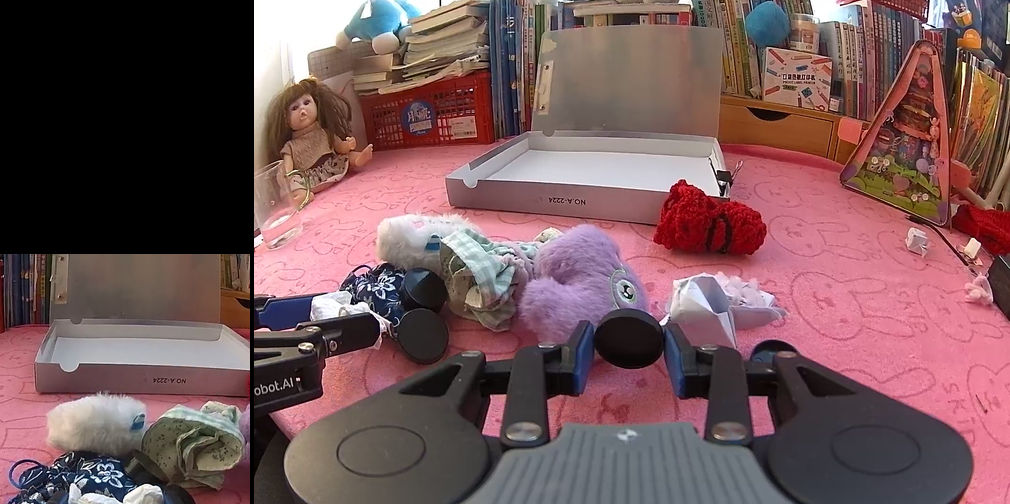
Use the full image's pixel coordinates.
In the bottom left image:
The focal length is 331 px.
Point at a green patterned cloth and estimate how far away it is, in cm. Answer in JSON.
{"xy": [196, 445], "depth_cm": 21.2}
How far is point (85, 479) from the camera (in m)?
0.193
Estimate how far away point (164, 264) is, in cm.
55.9
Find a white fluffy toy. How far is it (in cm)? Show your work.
Location: (94, 423)
Edge pixels: (46, 418), (146, 429)
Size in pixels = √((146 − 46)² + (429 − 418)²) = 101 px
Physical size ≈ 6.9 cm
Depth = focal length × physical size / size in pixels = 331 × 6.9 / 101 = 22.6 cm
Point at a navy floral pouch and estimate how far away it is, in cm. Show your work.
Location: (81, 473)
Edge pixels: (16, 487), (127, 472)
Size in pixels = √((127 − 16)² + (487 − 472)²) = 112 px
Physical size ≈ 7.0 cm
Depth = focal length × physical size / size in pixels = 331 × 7.0 / 112 = 20.7 cm
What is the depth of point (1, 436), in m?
0.283
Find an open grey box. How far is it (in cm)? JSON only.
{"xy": [143, 378], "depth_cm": 35.3}
